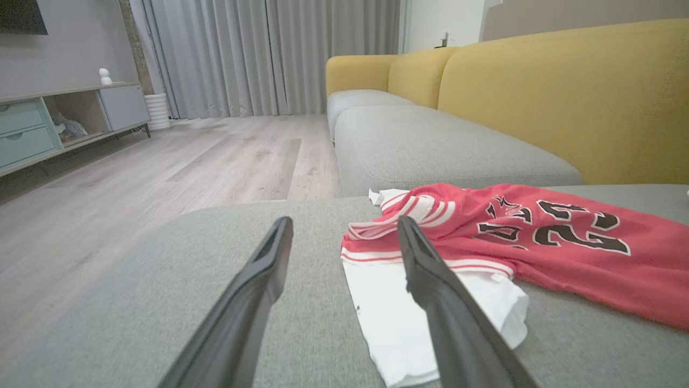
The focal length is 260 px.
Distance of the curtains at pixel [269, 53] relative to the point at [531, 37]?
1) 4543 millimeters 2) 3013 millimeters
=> 2
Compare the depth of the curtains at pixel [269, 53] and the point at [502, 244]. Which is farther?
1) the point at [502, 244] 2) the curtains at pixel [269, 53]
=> 2
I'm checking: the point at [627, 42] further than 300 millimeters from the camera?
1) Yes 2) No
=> 1
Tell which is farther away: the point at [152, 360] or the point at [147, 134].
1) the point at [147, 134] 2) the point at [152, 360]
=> 1
